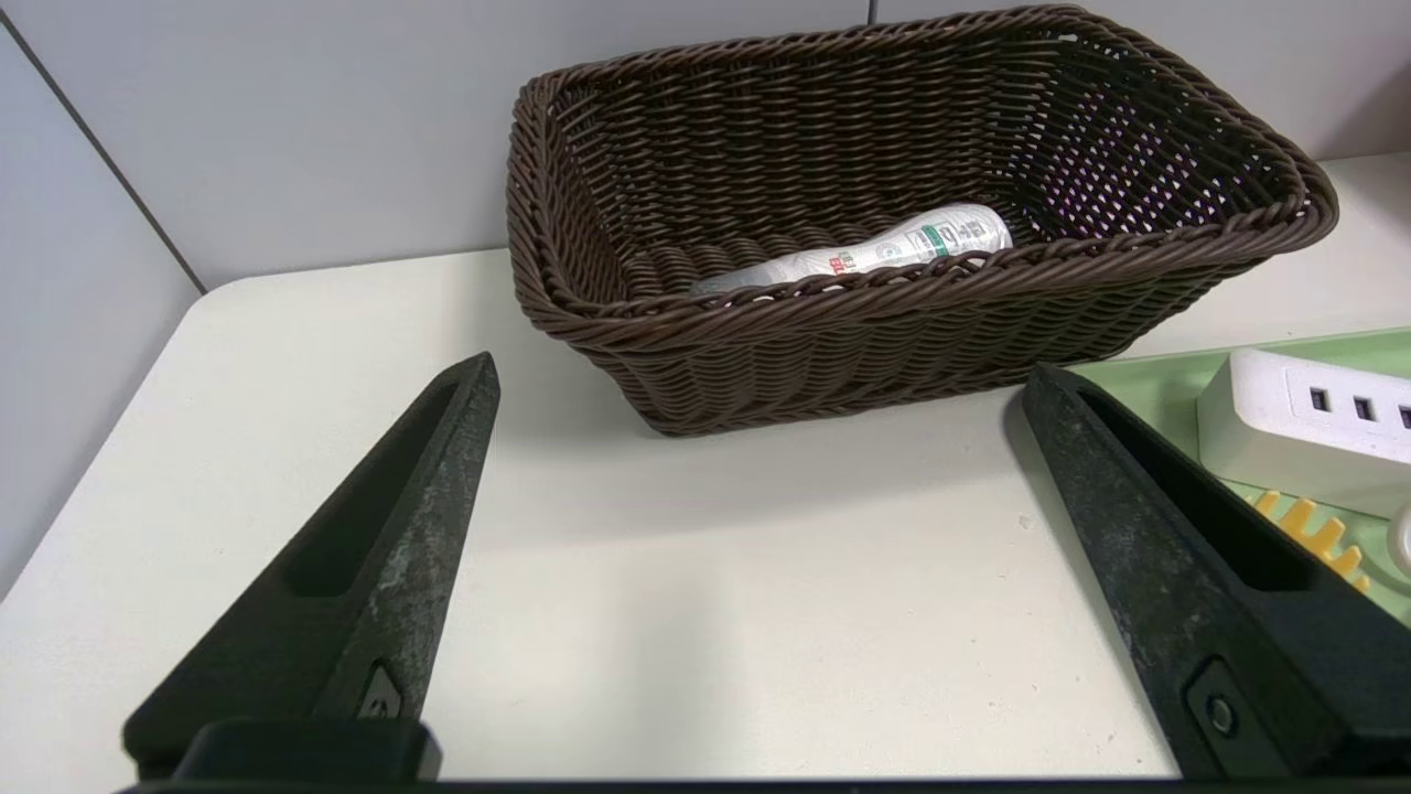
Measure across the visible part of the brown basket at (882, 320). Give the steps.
True size: about 29.7 cm
Opposite edges: (512, 266), (1304, 154)
Size in the image = sqrt((1304 - 512)^2 + (266 - 154)^2) = 800 px
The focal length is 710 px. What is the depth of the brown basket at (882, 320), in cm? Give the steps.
Distance from the camera = focal length * true size / size in the image = 710 * 29.7 / 800 = 26.4 cm
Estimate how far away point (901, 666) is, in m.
0.24
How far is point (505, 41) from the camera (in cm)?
34.8
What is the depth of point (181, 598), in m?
0.28
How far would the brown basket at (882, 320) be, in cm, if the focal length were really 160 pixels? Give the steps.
Distance from the camera = focal length * true size / size in the image = 160 * 29.7 / 800 = 5.9 cm
